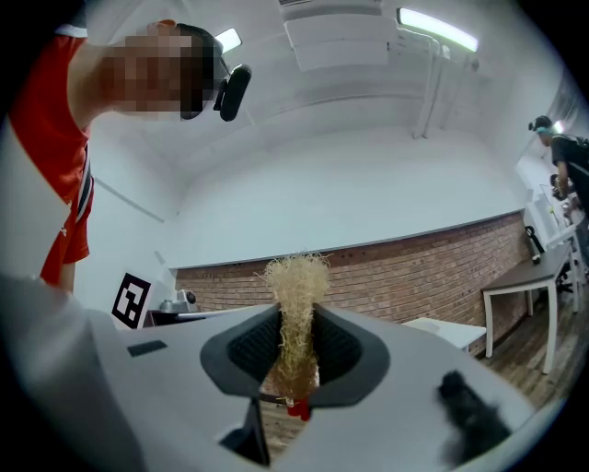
What's the distance between the spot at pixel x=257, y=157 and the spot at pixel x=196, y=273 (metres)? No need to be exact. Leave out the unit.
1.8
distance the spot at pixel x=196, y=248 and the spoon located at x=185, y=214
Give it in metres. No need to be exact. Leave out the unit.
No spoon in view.
At which pixel can you see a scrubber, and how far away, in metres?
x=295, y=309, 0.1 m
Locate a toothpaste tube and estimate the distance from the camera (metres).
Not in this picture.
how far away is the spot at pixel x=185, y=142 from the spot at pixel x=292, y=351
Give it in metres. No need to be exact. Leave out the unit.
2.7
